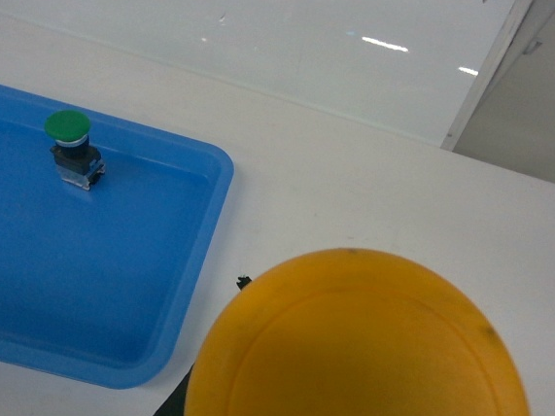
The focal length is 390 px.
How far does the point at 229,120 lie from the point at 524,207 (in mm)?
412

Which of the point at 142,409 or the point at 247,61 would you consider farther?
the point at 247,61

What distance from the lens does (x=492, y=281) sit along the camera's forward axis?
441 mm

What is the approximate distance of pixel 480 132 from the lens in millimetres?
597

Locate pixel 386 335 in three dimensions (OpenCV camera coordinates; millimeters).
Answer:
(20, 23, 71)

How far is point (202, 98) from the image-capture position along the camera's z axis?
52.4 centimetres

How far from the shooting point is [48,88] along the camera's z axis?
47.3 centimetres

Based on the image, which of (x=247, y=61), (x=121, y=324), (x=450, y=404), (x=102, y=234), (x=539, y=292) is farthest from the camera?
(x=247, y=61)

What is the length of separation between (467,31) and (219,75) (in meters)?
0.336

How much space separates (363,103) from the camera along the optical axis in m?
0.568

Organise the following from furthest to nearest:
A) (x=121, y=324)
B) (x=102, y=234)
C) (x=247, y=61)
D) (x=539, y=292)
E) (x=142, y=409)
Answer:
(x=247, y=61) → (x=539, y=292) → (x=102, y=234) → (x=121, y=324) → (x=142, y=409)

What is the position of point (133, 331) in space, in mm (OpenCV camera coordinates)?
(-120, 104, 321)

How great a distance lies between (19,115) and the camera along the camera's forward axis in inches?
16.47

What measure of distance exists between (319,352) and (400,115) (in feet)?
1.818

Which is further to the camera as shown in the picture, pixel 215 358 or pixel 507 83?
pixel 507 83

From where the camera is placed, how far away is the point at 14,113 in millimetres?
418

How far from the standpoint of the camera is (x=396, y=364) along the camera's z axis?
68 mm

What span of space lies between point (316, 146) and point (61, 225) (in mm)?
310

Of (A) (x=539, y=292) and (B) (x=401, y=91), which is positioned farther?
(B) (x=401, y=91)

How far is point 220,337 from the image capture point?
73 mm

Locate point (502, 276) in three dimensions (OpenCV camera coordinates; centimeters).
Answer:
(25.9, 7.9, 44.8)

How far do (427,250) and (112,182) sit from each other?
1.159 feet

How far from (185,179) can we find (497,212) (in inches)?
15.68
